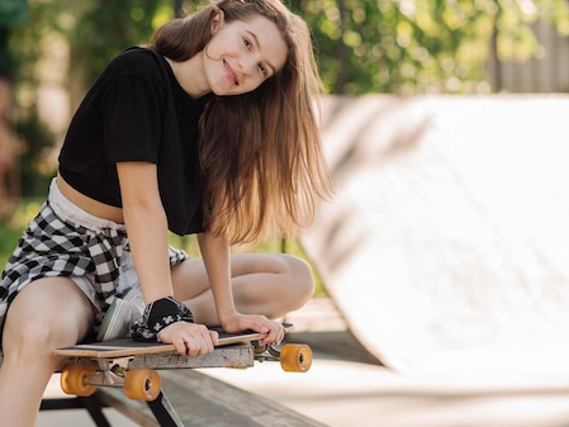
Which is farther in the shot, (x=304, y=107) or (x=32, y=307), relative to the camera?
(x=304, y=107)

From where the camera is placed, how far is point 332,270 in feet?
18.3

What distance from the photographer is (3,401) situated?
2370 mm

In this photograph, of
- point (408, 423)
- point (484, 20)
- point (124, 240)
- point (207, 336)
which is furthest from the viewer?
point (484, 20)

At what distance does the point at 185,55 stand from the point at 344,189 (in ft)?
11.1

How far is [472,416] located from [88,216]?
6.74 feet

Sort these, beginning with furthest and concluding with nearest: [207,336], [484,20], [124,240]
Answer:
[484,20] → [124,240] → [207,336]

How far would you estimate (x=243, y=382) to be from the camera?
204 inches

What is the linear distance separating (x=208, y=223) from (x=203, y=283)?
254mm

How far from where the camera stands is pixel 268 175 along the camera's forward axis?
2945 millimetres

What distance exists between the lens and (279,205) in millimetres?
2994

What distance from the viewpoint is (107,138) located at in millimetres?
2732

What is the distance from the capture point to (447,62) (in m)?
11.2

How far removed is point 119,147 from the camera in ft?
8.71

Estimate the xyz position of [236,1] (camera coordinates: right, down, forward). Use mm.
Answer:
(-120, -527, 2886)

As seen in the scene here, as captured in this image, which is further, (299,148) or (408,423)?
(408,423)

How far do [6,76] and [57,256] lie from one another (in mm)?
11996

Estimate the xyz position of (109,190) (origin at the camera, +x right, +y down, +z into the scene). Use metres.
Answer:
(-0.43, -0.06, 2.82)

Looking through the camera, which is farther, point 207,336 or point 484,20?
point 484,20

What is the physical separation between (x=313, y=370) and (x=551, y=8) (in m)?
5.91

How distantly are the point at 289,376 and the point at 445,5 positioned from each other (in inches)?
206

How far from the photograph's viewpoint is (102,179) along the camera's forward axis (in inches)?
111

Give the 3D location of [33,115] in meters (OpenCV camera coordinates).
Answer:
(-4.61, -1.79, 21.25)
